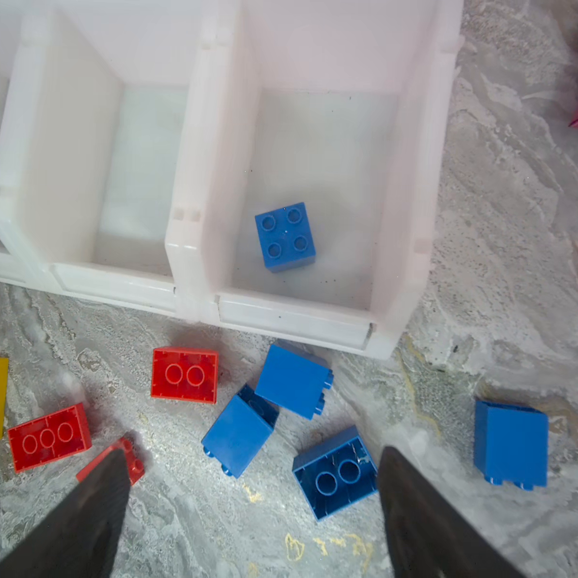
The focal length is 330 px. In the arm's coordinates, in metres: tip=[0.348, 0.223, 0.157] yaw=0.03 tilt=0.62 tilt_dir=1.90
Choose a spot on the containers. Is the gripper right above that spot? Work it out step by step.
Containers: pixel (201, 150)
Spot straight below the gripper: (283, 390)
Error right in the picture: about -0.036 m
Error up in the picture: about 0.124 m
Picture right, in the arm's axes = (cos(yaw), sin(yaw)) = (cos(0.03), sin(0.03)) = (1.000, 0.030)
Picture up, in the arm's axes = (-sin(yaw), cos(yaw)) = (-0.030, 1.000)
Move = error right * picture right + error up * picture up = -0.036 * (1.000, 0.030) + 0.124 * (-0.030, 1.000) = (-0.040, 0.123) m
Target = tip + move = (0.348, 0.223) + (-0.040, 0.123) = (0.308, 0.346) m
Length of the move = sqrt((-0.040)^2 + 0.123^2) = 0.129 m
Lined up (within 0.02 m)? 0.129 >= 0.02, so no
